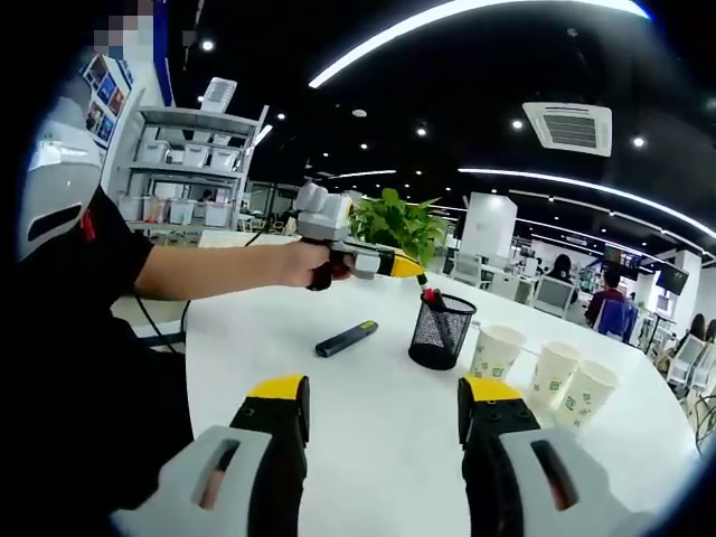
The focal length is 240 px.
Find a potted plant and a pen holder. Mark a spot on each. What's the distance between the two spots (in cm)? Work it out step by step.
Potted plant: pixel (392, 223), depth ≈ 77.3 cm
Pen holder: pixel (443, 323), depth ≈ 31.0 cm
Gap across the image ≈ 23.8 cm
Depth gap = 77.3 - 31.0 = 46.3 cm
Total distance = √(gap across the image² + depth gap²) = √(23.8² + 46.3²) = 52.1 cm
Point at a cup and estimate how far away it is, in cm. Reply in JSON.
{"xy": [500, 344], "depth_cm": 25.8}
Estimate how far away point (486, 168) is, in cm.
392.0
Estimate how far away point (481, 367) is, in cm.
27.6
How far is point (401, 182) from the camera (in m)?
5.00
